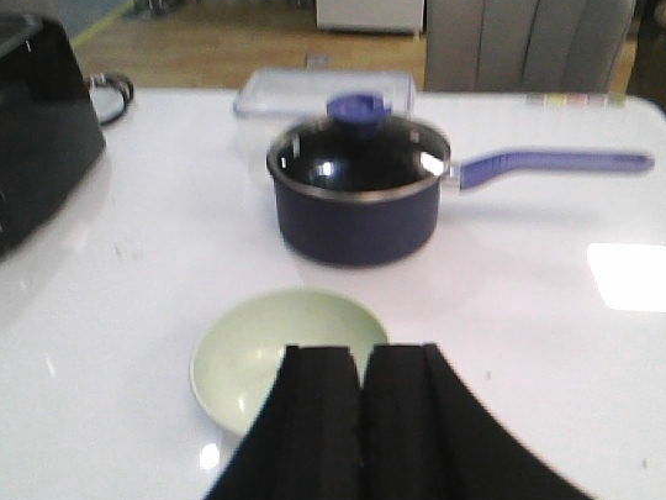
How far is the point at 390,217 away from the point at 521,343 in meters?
0.15

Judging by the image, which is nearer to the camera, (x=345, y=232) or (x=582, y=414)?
(x=582, y=414)

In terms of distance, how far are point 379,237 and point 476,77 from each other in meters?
1.22

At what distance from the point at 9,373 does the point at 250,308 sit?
192mm

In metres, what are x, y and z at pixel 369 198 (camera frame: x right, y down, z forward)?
(0.030, -0.043, 0.502)

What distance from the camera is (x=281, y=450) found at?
0.287 ft

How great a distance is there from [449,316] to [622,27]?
109.2cm

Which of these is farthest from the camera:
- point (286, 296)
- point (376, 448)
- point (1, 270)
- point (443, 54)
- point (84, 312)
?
point (443, 54)

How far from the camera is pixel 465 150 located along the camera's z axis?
74.5 centimetres

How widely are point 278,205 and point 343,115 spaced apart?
117mm

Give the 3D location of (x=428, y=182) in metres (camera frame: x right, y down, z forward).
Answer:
(0.083, -0.059, 0.520)

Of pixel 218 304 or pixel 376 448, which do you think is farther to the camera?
pixel 218 304

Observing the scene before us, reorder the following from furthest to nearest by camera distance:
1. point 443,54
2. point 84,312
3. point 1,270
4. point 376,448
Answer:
point 443,54 → point 1,270 → point 84,312 → point 376,448

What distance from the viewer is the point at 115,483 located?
15.94 inches

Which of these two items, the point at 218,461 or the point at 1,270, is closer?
the point at 218,461

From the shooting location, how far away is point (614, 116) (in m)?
0.81

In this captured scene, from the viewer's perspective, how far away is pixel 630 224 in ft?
2.01

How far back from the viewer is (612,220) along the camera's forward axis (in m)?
0.62

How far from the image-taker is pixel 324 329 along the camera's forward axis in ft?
1.55

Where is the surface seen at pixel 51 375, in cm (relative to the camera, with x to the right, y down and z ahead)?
(-21.4, 9.5, 47.7)

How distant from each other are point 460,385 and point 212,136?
0.72m

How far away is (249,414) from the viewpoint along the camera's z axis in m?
0.45

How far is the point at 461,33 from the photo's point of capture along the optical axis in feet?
5.05
